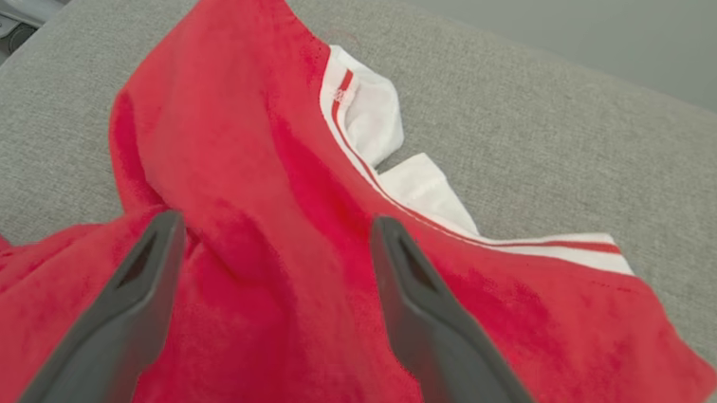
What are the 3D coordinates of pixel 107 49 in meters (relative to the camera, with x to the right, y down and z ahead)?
(-0.116, -0.072, 0.198)

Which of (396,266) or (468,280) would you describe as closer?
(396,266)

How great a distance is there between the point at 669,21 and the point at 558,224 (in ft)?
1.46

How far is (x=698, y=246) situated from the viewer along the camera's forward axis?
0.20m

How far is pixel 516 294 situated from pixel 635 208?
3.88 inches

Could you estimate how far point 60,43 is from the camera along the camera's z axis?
0.653ft

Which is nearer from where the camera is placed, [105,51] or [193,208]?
[193,208]

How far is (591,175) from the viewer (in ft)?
0.68

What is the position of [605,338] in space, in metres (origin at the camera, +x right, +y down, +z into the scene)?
(0.064, 0.036, 0.134)

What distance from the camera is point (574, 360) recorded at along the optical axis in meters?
0.13

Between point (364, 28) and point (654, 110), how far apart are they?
13.7cm

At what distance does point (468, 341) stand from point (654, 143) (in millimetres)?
190

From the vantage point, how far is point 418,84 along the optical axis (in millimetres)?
215

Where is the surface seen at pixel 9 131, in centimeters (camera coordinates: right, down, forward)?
(-14.7, -3.0, 17.1)

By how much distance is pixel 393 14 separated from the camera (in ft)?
0.79

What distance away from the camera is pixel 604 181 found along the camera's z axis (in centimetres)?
20.6

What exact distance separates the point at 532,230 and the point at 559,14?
0.43m

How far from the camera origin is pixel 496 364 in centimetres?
7.2

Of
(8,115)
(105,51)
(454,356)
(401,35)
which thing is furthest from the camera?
(401,35)

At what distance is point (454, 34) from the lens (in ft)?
0.78

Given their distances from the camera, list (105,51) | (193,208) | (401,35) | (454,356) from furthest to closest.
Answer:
(401,35) > (105,51) > (193,208) > (454,356)

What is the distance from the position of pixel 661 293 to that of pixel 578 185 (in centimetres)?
4.8

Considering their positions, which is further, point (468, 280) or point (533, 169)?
point (533, 169)
